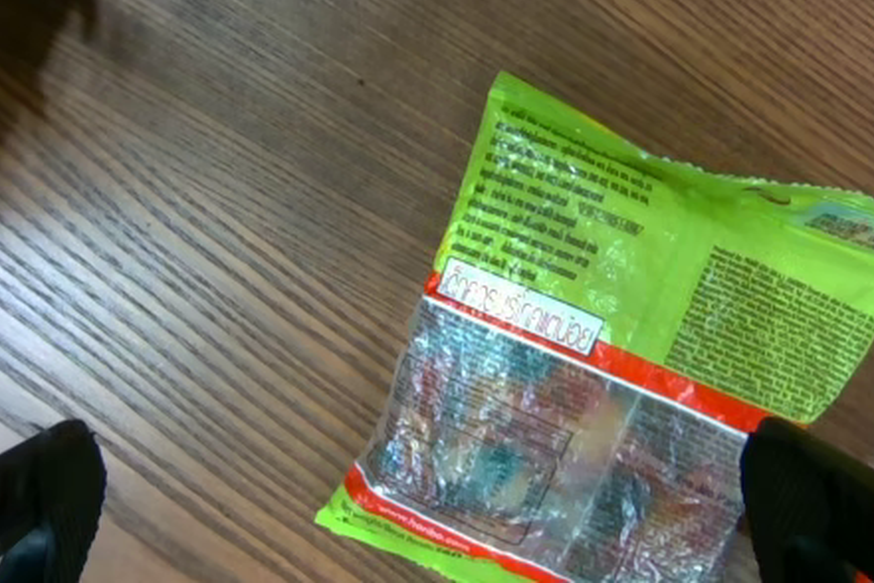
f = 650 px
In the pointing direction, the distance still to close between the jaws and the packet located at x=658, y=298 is 9 centimeters.
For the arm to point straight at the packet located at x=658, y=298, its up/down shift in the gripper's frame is 3 centimeters down.
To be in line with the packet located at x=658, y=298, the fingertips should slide 7 centimeters right.
